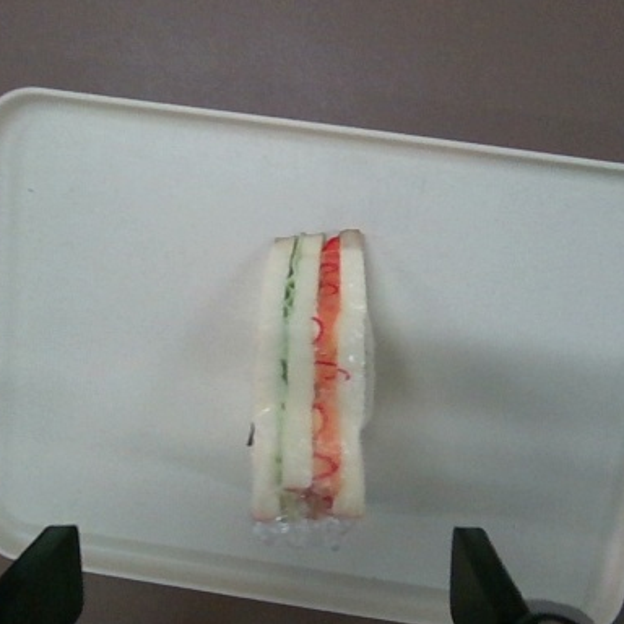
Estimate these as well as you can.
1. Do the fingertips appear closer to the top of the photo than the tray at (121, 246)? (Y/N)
N
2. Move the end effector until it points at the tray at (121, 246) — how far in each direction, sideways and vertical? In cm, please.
9.2 centimetres to the left; 6.9 centimetres up
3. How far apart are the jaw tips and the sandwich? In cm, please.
Approx. 12.9 centimetres
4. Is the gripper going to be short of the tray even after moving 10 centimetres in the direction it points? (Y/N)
Y
